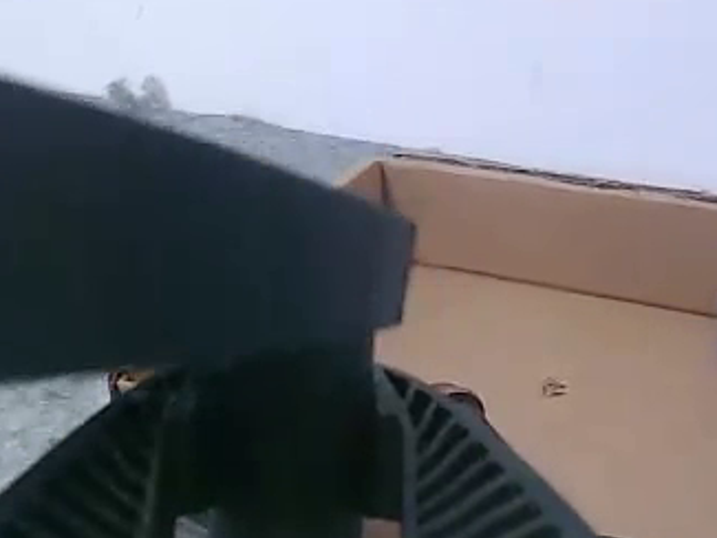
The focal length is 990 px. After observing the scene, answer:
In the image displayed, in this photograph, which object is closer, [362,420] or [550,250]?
[362,420]

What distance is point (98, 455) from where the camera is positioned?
0.10 meters

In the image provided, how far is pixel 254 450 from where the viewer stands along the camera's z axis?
108 mm

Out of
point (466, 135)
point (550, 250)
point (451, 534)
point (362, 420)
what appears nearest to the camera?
point (451, 534)

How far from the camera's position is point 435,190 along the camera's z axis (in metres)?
0.34

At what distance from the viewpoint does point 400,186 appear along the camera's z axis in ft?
1.12

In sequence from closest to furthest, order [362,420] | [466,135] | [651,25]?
[362,420], [651,25], [466,135]

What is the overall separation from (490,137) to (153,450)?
1.225ft

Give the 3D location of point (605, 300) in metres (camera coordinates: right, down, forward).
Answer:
(0.081, 0.010, 0.328)

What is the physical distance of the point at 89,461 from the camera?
0.10 meters

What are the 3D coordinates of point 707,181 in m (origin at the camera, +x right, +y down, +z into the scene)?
(0.148, -0.037, 0.421)

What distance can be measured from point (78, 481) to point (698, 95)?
0.37 metres

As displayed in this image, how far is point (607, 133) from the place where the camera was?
1.412ft

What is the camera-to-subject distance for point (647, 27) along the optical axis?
40.3 centimetres

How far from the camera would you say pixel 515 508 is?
0.09 metres

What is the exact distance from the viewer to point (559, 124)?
43.8cm

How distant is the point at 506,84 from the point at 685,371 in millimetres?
189

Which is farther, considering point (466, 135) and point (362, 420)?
point (466, 135)

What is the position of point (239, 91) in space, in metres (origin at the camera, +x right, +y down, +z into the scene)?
(-0.061, -0.091, 0.506)

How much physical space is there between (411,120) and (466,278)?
0.485 feet

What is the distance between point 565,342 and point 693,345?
3.8 cm

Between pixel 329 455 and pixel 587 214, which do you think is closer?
pixel 329 455
